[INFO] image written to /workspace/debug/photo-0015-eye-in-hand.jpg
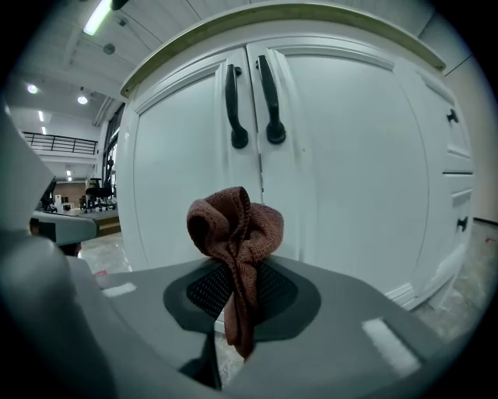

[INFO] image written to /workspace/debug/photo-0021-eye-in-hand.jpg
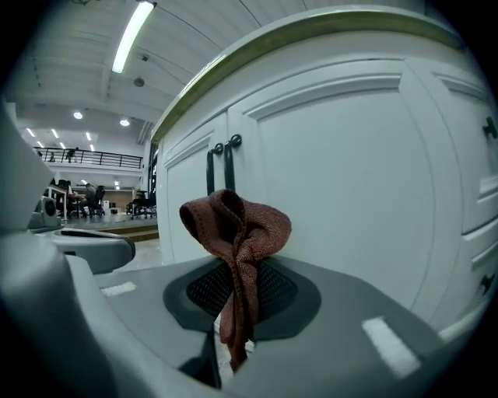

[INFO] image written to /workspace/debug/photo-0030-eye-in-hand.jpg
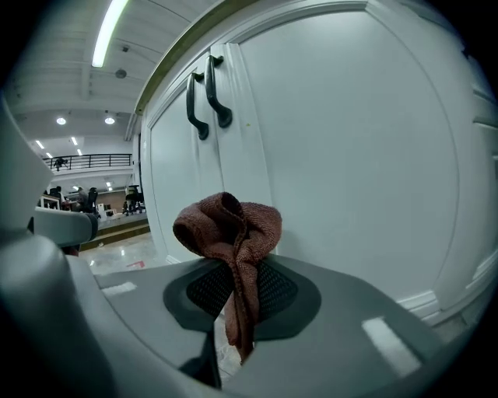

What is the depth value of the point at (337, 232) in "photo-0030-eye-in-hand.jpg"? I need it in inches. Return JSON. {"estimate_in": 3.1}
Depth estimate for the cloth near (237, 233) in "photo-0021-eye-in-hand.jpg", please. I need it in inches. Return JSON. {"estimate_in": 3.6}
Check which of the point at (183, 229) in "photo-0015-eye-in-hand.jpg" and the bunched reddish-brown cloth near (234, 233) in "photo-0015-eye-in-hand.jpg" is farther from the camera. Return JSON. {"estimate": "point at (183, 229) in \"photo-0015-eye-in-hand.jpg\""}
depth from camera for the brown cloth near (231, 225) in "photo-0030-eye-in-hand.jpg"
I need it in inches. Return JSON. {"estimate_in": 3.6}
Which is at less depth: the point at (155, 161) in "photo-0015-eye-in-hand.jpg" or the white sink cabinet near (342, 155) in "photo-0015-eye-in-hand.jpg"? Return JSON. {"estimate": "white sink cabinet near (342, 155) in \"photo-0015-eye-in-hand.jpg\""}
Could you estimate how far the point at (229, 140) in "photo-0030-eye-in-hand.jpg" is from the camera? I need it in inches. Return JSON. {"estimate_in": 4.6}
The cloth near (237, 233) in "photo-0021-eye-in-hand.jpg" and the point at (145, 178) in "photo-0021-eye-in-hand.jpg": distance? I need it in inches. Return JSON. {"estimate_in": 288.4}
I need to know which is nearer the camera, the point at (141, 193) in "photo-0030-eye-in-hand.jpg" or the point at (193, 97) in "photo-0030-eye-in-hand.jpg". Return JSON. {"estimate": "point at (193, 97) in \"photo-0030-eye-in-hand.jpg\""}
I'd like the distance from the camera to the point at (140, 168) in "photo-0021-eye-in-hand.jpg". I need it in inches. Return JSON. {"estimate_in": 202.3}
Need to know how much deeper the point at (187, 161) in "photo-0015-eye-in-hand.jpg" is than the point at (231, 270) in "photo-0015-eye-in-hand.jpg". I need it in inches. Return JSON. {"estimate_in": 2.3}
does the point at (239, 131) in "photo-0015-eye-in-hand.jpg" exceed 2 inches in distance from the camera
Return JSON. {"estimate": true}
